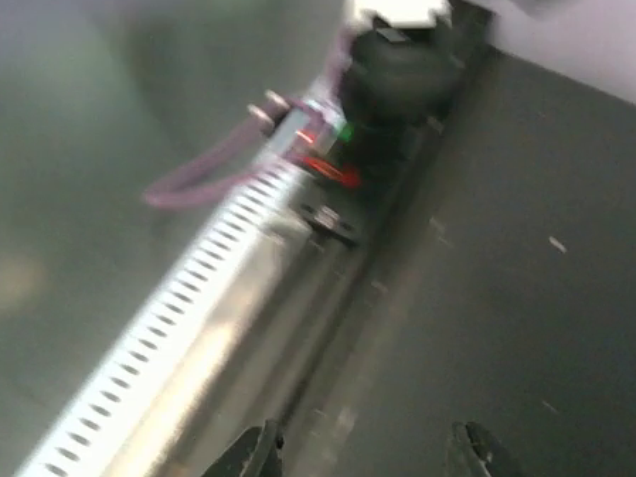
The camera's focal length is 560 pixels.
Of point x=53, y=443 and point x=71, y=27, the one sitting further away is point x=71, y=27.
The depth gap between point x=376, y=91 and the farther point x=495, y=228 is 9.3 centimetres.
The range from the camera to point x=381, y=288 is 45.9 centimetres.
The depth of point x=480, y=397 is 41.1 centimetres.
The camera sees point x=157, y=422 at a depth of 38.2 centimetres.
